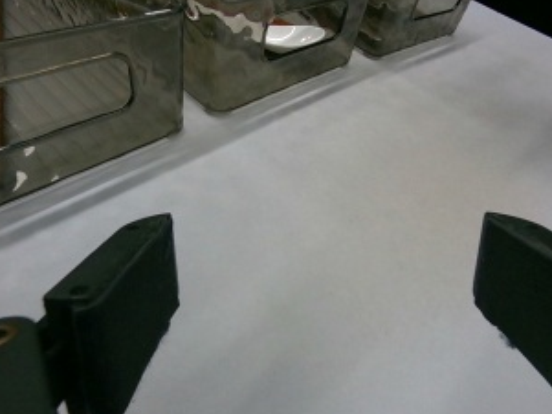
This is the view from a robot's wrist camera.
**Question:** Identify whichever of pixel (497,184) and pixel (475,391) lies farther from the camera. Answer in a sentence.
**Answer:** That's pixel (497,184).

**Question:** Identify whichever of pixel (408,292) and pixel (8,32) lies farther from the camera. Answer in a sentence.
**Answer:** That's pixel (8,32).

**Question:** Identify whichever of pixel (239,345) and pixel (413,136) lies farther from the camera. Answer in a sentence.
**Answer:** That's pixel (413,136).

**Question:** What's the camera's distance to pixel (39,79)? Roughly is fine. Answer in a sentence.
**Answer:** Pixel (39,79) sits about 257 mm away.

